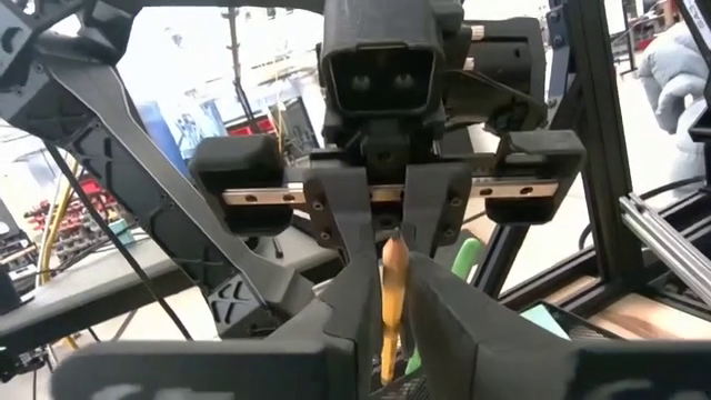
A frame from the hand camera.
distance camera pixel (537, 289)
15.8 inches.
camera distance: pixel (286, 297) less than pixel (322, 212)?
No.
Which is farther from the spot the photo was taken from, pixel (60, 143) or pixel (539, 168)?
Pixel (60, 143).
